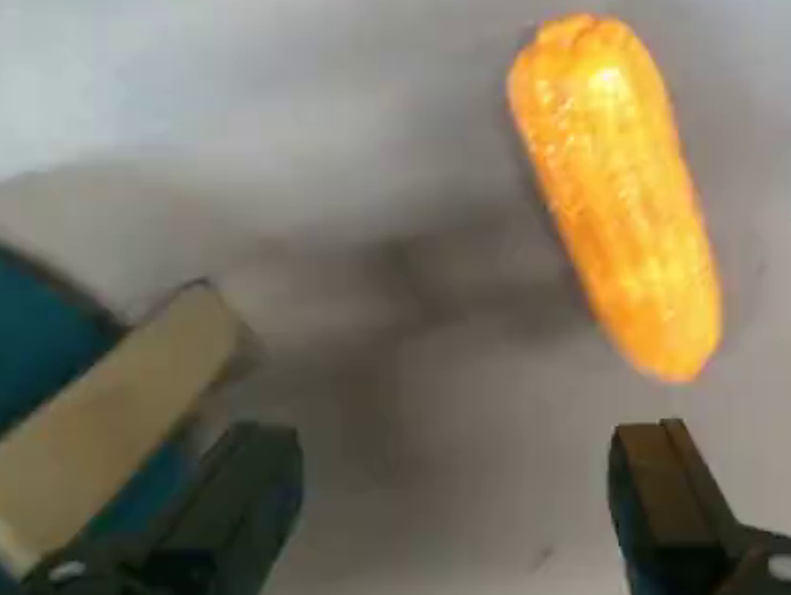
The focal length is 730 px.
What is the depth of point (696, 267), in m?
0.238
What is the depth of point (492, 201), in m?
0.270
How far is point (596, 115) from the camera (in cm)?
21.5
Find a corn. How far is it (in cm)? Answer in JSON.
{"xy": [587, 98], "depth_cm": 21.4}
